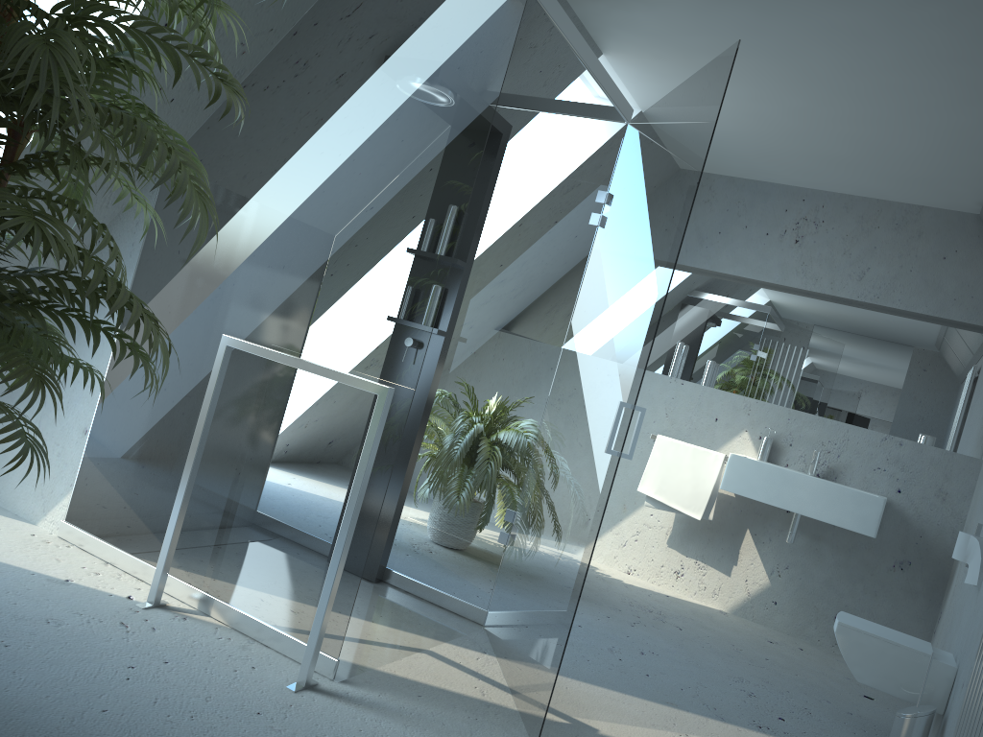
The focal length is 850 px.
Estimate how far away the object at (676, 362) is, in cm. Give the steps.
Endpoints: (685, 343), (671, 377)
Real size ≈ 22.8 cm
Size in pixels = √((685 − 671)² + (377 − 343)²) = 37 px
Distance = focal length × real size / size in pixels = 850 × 22.8 / 37 = 523.8 cm
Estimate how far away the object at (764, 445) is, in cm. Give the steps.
Endpoints: (770, 429), (761, 461)
Real size ≈ 19.4 cm
Size in pixels = √((770 − 761)² + (461 − 429)²) = 33 px
Distance = focal length × real size / size in pixels = 850 × 19.4 / 33 = 499.7 cm
